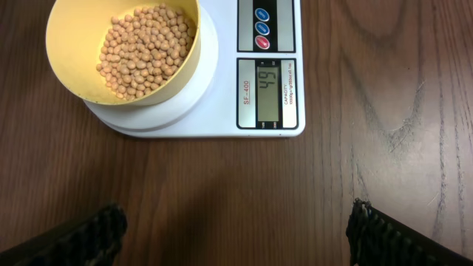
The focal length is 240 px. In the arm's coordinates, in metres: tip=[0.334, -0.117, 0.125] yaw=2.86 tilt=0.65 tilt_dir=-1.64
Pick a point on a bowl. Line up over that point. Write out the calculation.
Bowl: pixel (79, 24)
Going straight down, the gripper lands at: (258, 195)
Error right in the picture: about -0.141 m
Error up in the picture: about 0.137 m
Picture right, in the arm's axes = (cos(yaw), sin(yaw)) = (cos(2.86), sin(2.86)) = (-0.961, 0.278)
Picture up, in the arm's axes = (-sin(yaw), cos(yaw)) = (-0.278, -0.961)
Move = error right * picture right + error up * picture up = -0.141 * (-0.961, 0.278) + 0.137 * (-0.278, -0.961) = (0.097, -0.171) m
New position = tip + move = (0.334, -0.117) + (0.097, -0.171) = (0.431, -0.288) m
Distance to move = sqrt(0.097^2 + (-0.171)^2) = 0.197 m
Lined up to begin with (within 0.02 m)? 0.197 >= 0.02, so no
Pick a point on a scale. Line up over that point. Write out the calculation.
Scale: pixel (239, 100)
Going straight down, the gripper lands at: (258, 195)
Error right in the picture: about -0.016 m
Error up in the picture: about 0.083 m
Picture right, in the arm's axes = (cos(yaw), sin(yaw)) = (cos(2.86), sin(2.86)) = (-0.961, 0.278)
Picture up, in the arm's axes = (-sin(yaw), cos(yaw)) = (-0.278, -0.961)
Move = error right * picture right + error up * picture up = -0.016 * (-0.961, 0.278) + 0.083 * (-0.278, -0.961) = (-0.008, -0.084) m
New position = tip + move = (0.334, -0.117) + (-0.008, -0.084) = (0.326, -0.201) m
Distance to move = sqrt((-0.008)^2 + (-0.084)^2) = 0.084 m
Lined up to begin with (within 0.02 m)? 0.084 >= 0.02, so no
